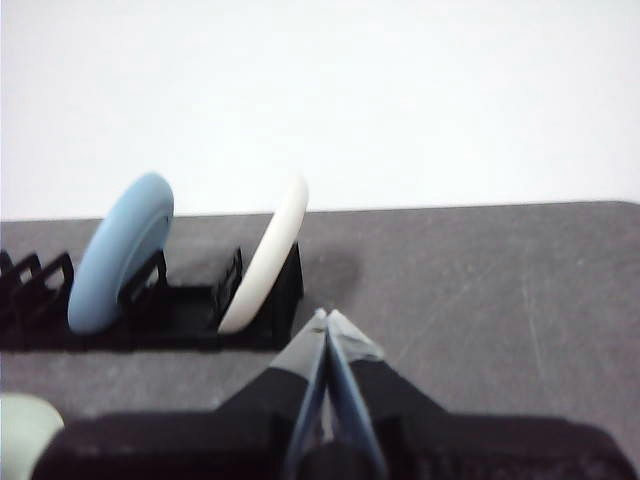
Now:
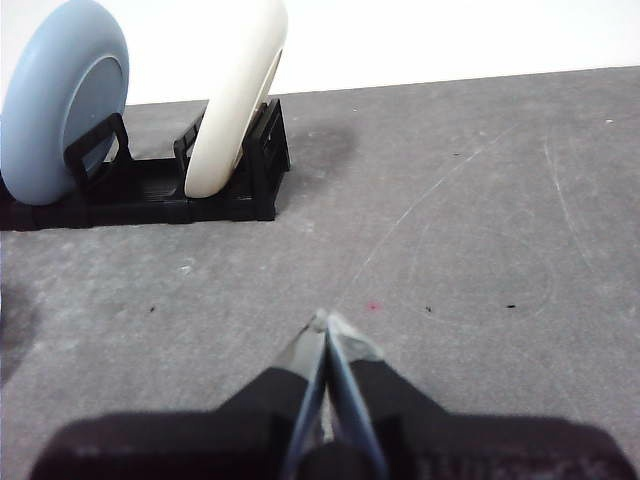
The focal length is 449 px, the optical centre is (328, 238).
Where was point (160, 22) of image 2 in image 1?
[194, 151]
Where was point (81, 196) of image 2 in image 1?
[127, 326]
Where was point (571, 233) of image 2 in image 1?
[542, 381]
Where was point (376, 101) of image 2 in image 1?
[379, 226]
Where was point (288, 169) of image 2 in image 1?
[302, 297]
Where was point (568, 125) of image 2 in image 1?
[544, 264]
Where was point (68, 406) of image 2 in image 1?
out of view
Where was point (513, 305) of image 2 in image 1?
hidden
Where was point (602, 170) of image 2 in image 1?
[571, 315]
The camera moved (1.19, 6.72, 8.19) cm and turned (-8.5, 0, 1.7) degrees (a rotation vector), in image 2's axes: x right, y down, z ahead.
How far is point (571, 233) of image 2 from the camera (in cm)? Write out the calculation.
Same point in image 1: (542, 381)
Lens distortion: small
Without the rotation = (542, 381) rotated by (8.5, 0, -1.7) degrees = (538, 304)
Disparity in y = 304 − 233 = 71 px
Pixels from centre = 304 − 238 = 66 px
Depth = (focal length × move down − pixels from centre × move ahead) / disparity = (449 × 6.72 − 66 × 8.19) / 71 = (3017.28 − 540.54) / 71 = 2476.74 / 71 = 34.9 cm
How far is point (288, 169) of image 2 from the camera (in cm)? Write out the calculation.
Same point in image 1: (302, 297)
Lens distortion: small
Without the rotation = (302, 297) rotated by (8.5, 0, -1.7) degrees = (303, 231)
Disparity in y = 231 − 169 = 62 px
Pixels from centre = 231 − 238 = -7 px
Depth = (focal length × move down − pixels from centre × move ahead) / disparity = (449 × 6.72 − (-7) × 8.19) / 62 = (3017.28 − (-57.33)) / 62 = 3074.61 / 62 = 49.6 cm
